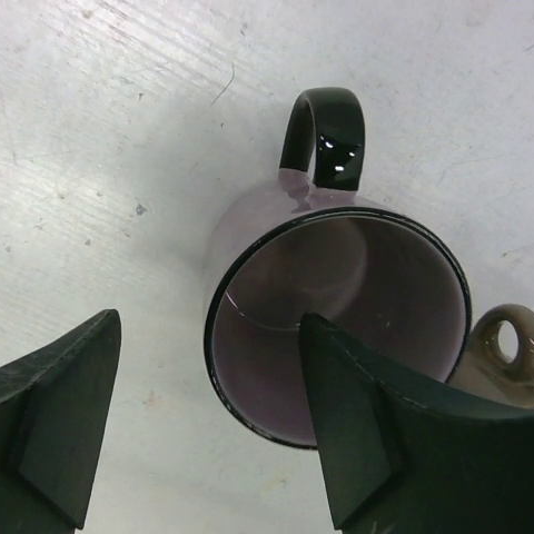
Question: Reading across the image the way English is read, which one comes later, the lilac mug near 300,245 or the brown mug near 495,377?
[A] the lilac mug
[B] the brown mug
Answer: B

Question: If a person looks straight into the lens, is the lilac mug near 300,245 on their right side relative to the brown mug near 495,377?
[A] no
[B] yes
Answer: B

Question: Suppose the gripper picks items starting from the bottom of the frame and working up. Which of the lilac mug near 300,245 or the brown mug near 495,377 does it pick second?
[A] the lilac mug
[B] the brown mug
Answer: A

